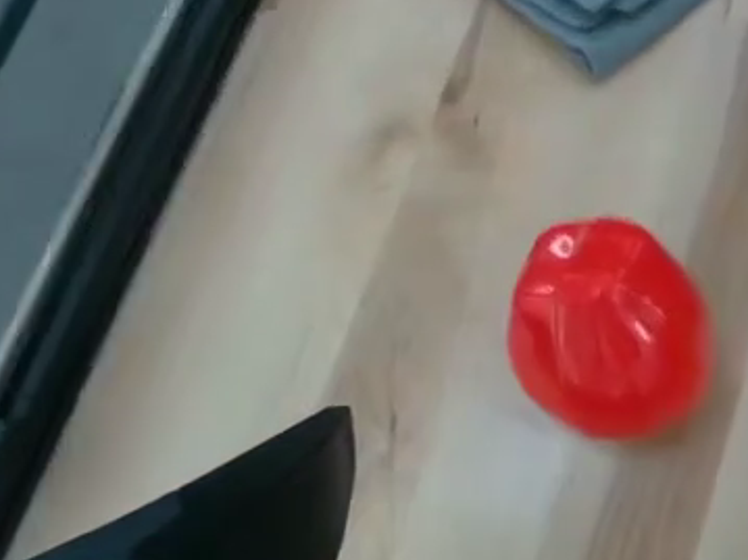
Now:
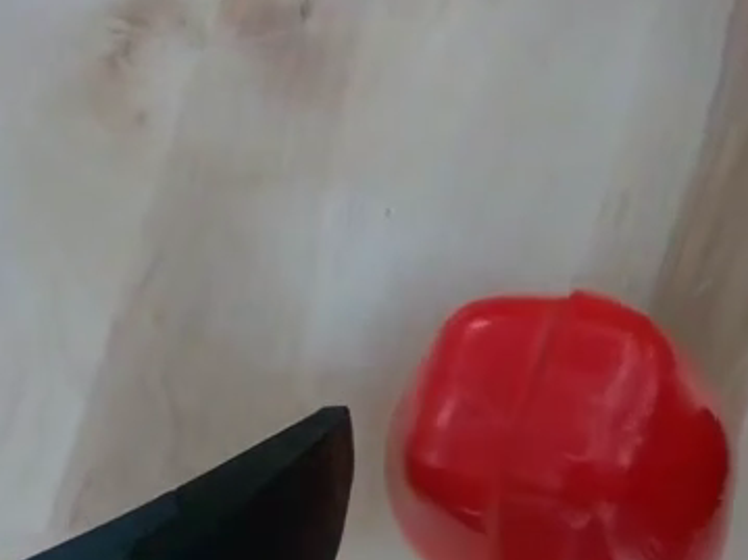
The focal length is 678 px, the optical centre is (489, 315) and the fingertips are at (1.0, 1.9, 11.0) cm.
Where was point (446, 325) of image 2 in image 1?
[535, 251]
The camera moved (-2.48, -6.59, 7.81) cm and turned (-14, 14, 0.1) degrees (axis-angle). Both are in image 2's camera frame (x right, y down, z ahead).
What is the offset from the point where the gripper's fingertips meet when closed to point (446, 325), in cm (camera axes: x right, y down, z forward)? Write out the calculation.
Same point in image 1: (535, 251)
Lens distortion: small
Without the rotation = (535, 251) rotated by (14, -14, -0.1) degrees = (365, 73)
Shift in y = 73 - 325 = -252 px
Pixels from centre = 73 - 315 = -242 px
Depth = (focal length * move down - pixels from centre * move ahead) / shift = (678 * (-6.59) - (-242) * 7.81) / (-252) = (-4468.02 - (-1890.02)) / (-252) = -2578 / (-252) = 10.2 cm
Right of the camera = (x - centre x) * depth / focal length = (446 - 489) * 10.2 / 678 = -0.6 cm
Down from the camera = (y - centre y) * depth / focal length = (325 - 315) * 10.2 / 678 = 0.2 cm
Offset = (right, down, depth) - fingertips = (-0.6, 0.2, 10.2) - (1.0, 1.9, 11.0) = (-1.6, -1.7, -0.8) cm
Between the fingers? no
